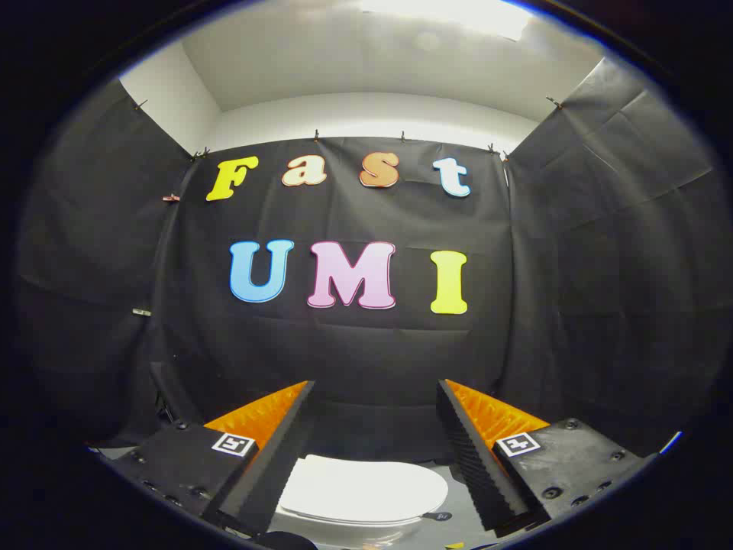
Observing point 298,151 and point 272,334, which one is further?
point 298,151

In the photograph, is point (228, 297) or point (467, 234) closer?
point (228, 297)

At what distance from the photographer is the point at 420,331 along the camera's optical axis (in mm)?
934

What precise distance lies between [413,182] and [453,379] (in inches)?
42.23

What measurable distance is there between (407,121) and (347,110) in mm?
538

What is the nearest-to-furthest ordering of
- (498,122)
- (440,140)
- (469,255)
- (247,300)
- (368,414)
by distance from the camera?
1. (368,414)
2. (247,300)
3. (469,255)
4. (440,140)
5. (498,122)

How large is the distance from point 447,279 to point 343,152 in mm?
931

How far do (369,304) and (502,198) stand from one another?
3.226ft

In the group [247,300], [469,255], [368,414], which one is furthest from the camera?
[469,255]

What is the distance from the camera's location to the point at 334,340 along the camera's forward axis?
910 mm

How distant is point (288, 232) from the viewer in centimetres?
103.4

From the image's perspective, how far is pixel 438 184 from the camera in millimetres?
1181

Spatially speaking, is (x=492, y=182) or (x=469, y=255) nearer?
(x=469, y=255)

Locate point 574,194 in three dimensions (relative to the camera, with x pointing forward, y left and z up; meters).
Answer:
(0.718, -0.850, 0.401)

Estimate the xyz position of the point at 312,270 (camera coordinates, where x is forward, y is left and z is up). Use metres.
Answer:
(0.985, 0.216, 0.024)

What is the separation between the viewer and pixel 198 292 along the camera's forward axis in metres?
0.941

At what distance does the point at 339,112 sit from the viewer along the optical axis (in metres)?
1.732

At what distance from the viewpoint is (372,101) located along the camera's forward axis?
72.11 inches

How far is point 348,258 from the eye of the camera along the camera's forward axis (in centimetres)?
100.3

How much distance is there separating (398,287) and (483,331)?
0.433 meters

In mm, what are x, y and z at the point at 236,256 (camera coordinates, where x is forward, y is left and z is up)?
(992, 571, 98)

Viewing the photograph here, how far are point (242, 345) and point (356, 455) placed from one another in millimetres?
725

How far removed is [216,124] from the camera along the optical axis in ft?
5.396
